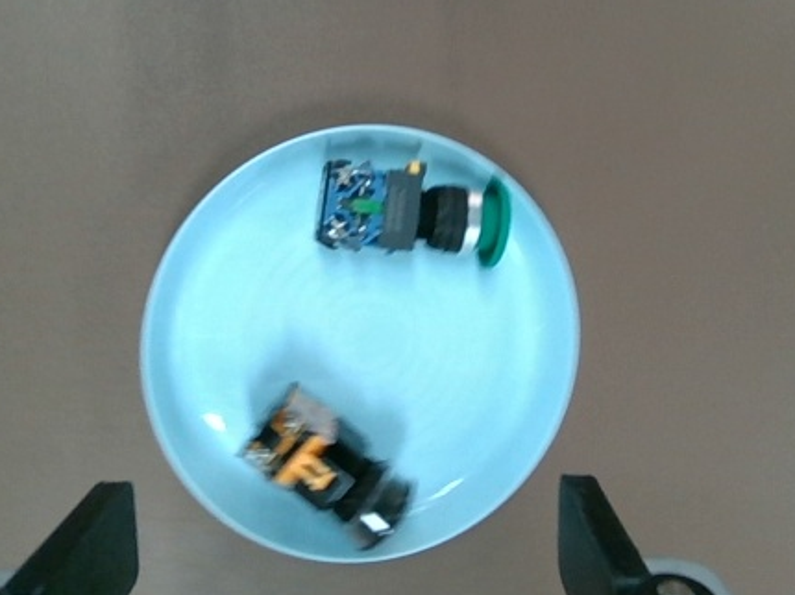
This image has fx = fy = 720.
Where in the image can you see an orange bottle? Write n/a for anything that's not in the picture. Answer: n/a
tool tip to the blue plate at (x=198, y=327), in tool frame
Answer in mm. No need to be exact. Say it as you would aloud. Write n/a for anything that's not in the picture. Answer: seventy-two millimetres to the left / seven millimetres up / one hundred thirty-three millimetres forward
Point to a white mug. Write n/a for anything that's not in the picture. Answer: n/a
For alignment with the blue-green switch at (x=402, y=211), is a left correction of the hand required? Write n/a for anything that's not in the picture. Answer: no
